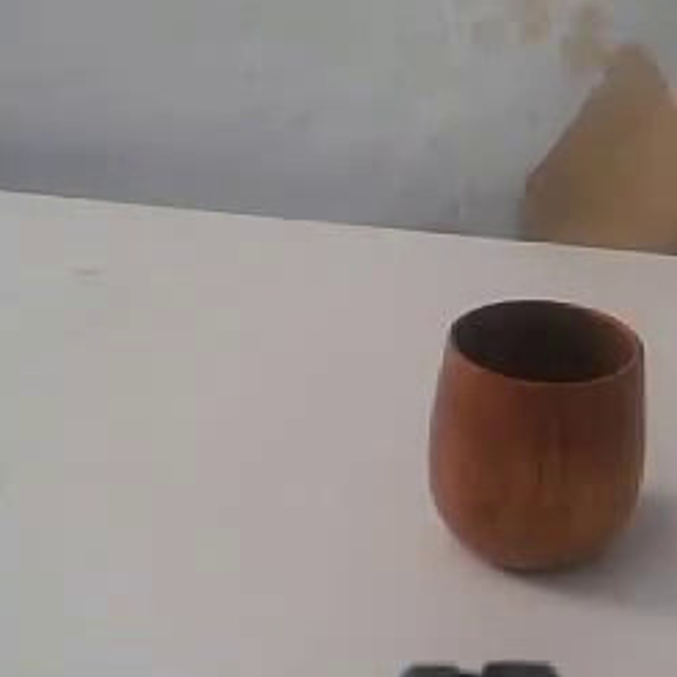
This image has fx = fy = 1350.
(1) Is the brown cup less than 9 cm in width? Return a boolean.
Solution: True
(2) Right or left: which way would the brown cup need to move to be horizontally centred in the frame?
Solution: Left
